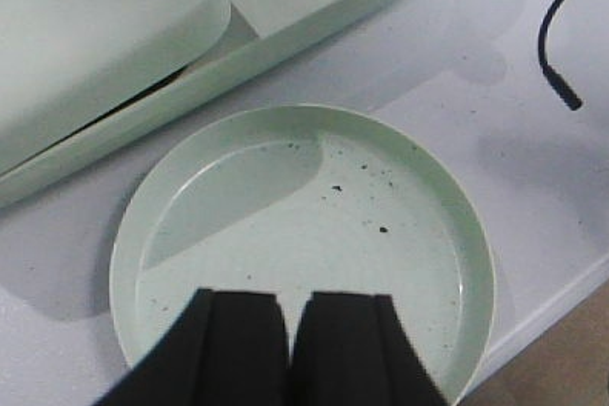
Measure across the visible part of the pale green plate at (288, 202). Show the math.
Physical size: about 18.3 cm
Edges: (122, 223), (491, 266)
Size in pixels = sqrt((491 - 122)^2 + (266 - 223)^2) = 371 px
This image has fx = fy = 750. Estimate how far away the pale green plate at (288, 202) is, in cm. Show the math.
Depth = focal length * physical size / size in pixels = 750 * 18.3 / 371 = 37.0 cm
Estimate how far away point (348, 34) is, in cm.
45.1
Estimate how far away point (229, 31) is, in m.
0.375
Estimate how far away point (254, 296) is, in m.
0.112
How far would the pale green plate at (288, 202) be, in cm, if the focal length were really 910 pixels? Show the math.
Depth = focal length * physical size / size in pixels = 910 * 18.3 / 371 = 44.9 cm
